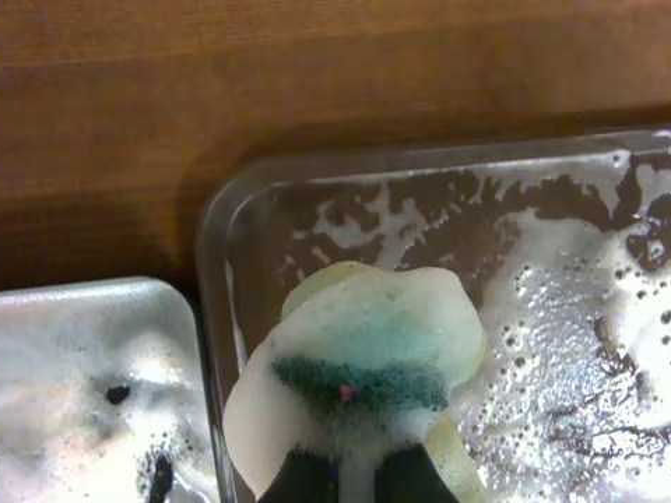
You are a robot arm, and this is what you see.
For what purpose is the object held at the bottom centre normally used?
Scrubbing and washing dishes.
Estimate how far from the lens the point at (x=443, y=186) is. Reply in plain English.
Around 25.7 cm.
What's the distance to the point at (x=301, y=48) from the camera position? Reply in plain English.
Depth: 24.9 cm.
The soapy green sponge at (x=361, y=366) is it farther from camera than the point at (x=520, y=206)? (yes/no)
no
dist the point at (x=473, y=32) to the soapy green sponge at (x=361, y=366)? Reply in plain English.
Roughly 23.3 cm.
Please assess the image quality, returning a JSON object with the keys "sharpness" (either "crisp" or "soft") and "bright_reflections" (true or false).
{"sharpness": "soft", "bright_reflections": true}
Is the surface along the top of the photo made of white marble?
No, it is brown and wood-like.
